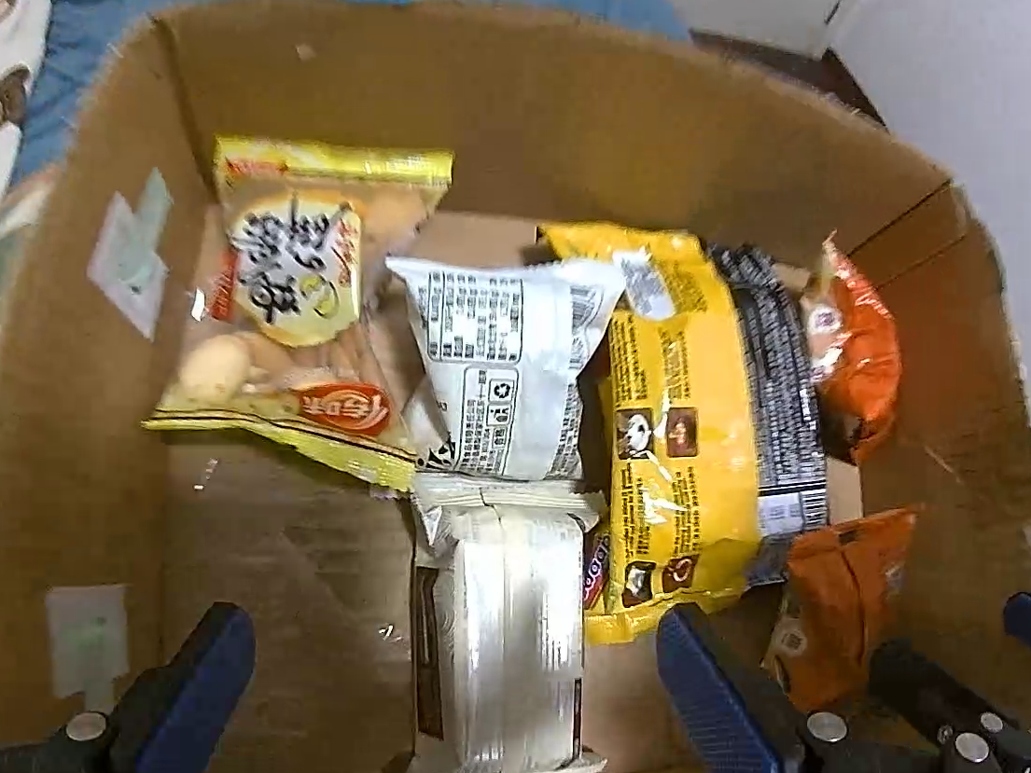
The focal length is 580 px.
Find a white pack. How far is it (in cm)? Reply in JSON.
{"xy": [508, 339], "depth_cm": 18.6}
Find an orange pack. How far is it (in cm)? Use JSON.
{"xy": [845, 572], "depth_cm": 17.2}
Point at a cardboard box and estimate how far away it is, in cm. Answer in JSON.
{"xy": [565, 117], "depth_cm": 18.5}
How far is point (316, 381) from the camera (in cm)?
19.1
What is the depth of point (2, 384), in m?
0.10
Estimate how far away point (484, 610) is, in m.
0.18
